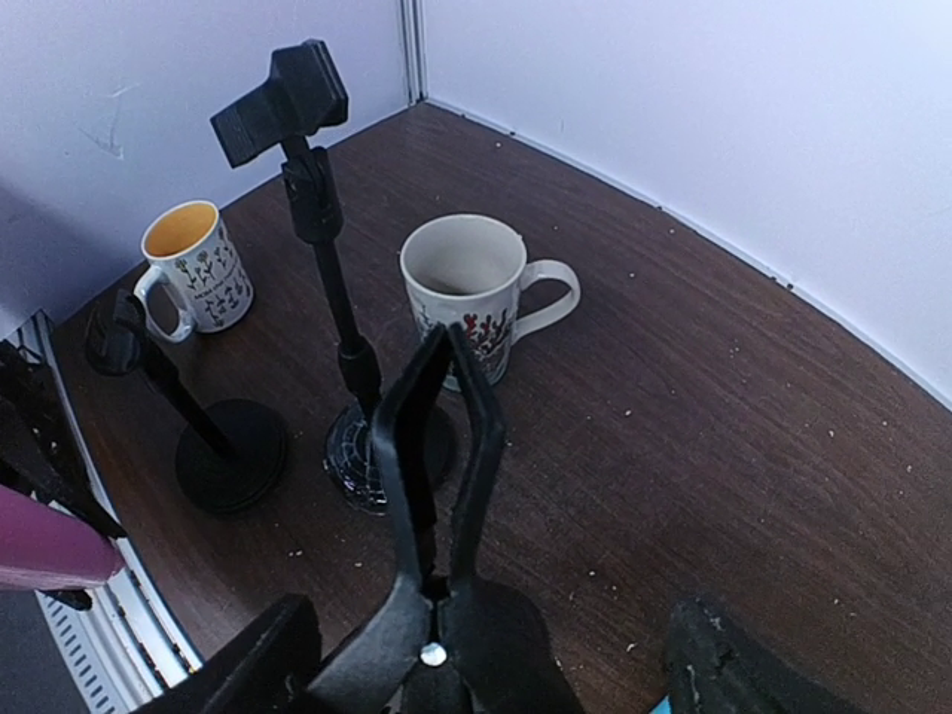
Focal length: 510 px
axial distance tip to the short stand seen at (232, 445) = 27.3 cm
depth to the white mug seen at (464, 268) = 42.4 cm
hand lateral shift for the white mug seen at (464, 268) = left 1.9 cm
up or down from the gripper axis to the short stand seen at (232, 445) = down
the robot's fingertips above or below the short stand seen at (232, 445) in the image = below
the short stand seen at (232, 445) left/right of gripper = left
